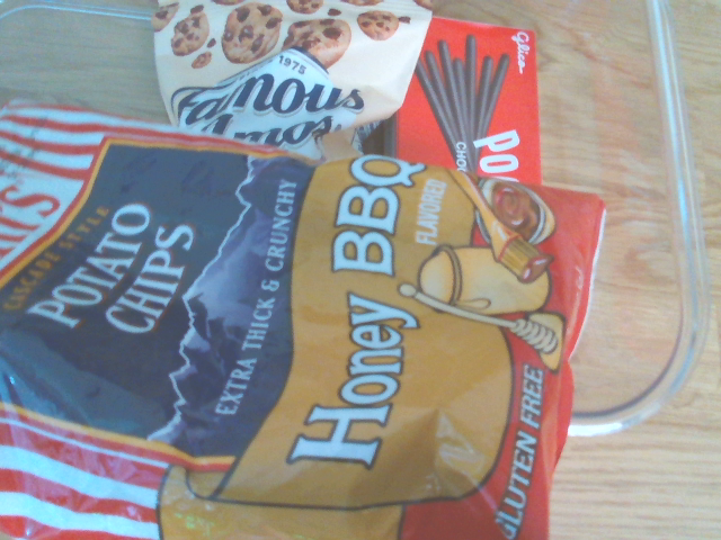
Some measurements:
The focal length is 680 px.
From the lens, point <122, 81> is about 0.277 m away.
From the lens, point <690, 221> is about 0.307 m away.
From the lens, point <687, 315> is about 0.294 m away.
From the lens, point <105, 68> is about 0.278 m away.
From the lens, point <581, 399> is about 0.274 m away.
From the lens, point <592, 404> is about 0.275 m away.
